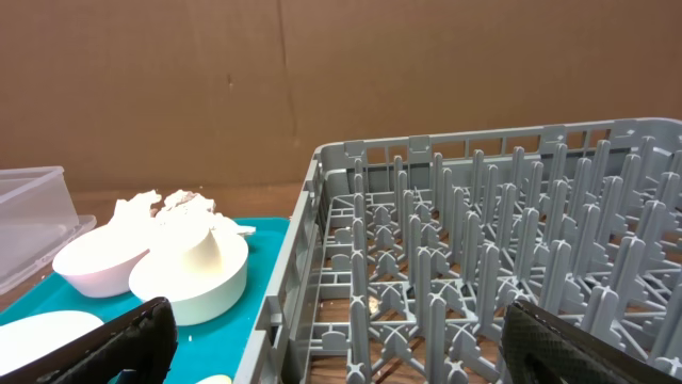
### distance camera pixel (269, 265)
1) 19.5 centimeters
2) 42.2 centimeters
2

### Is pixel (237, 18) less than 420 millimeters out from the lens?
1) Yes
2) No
2

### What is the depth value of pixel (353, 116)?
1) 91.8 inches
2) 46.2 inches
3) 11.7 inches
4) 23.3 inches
4

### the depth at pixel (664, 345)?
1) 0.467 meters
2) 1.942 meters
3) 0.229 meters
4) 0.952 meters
3

